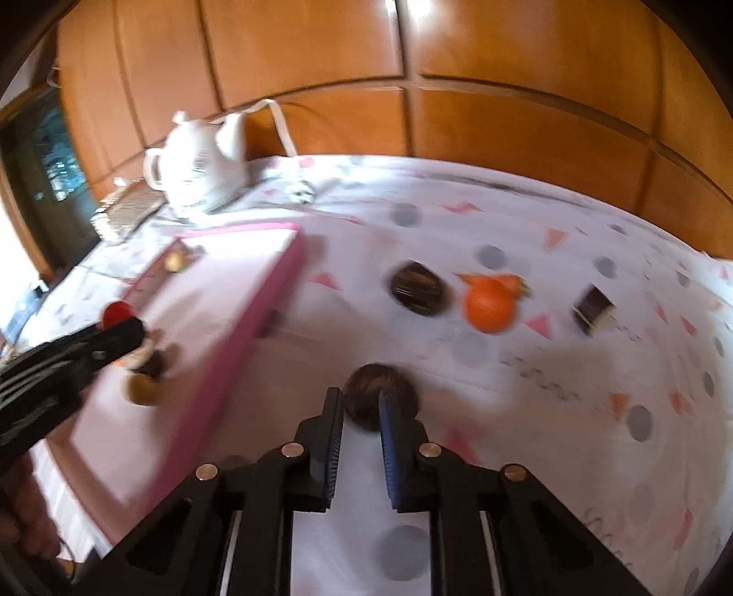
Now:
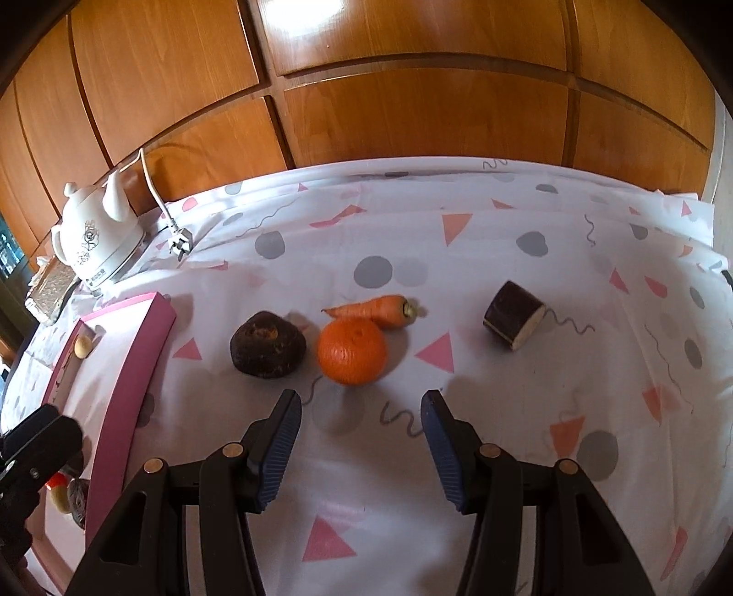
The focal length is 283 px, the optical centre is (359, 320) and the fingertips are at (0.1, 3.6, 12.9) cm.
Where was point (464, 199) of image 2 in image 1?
[558, 220]
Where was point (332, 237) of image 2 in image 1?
[460, 222]
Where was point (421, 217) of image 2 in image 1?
[526, 226]
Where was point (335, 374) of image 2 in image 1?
[479, 320]
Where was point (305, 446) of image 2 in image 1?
[446, 370]
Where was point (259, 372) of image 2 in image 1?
[414, 306]
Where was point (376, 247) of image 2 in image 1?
[492, 239]
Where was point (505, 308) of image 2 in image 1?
[592, 302]
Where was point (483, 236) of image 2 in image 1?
[571, 252]
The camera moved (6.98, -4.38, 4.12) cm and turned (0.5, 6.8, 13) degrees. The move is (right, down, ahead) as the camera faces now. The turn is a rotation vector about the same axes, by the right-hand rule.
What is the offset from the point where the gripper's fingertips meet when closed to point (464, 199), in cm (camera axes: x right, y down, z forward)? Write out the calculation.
In image 1: (558, 220)
Lens distortion: too large to triangulate
Depth by eye ≈ 26.5 cm
Right of the camera ≈ 11.1 cm
Down from the camera ≈ -12.8 cm
Offset = (right, down, depth) - fingertips = (11.1, -12.8, 26.5) - (0.1, 3.6, 12.9) = (11.0, -16.4, 13.6) cm
Is that point where the fingertips would close? no
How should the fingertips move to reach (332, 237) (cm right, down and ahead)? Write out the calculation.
In image 1: (460, 222)
Lens distortion: too large to triangulate
Depth by eye ≈ 23.0 cm
Right of the camera ≈ -2.3 cm
Down from the camera ≈ -6.9 cm
Offset = (right, down, depth) - fingertips = (-2.3, -6.9, 23.0) - (0.1, 3.6, 12.9) = (-2.4, -10.5, 10.1) cm
Is that point where the fingertips would close? no
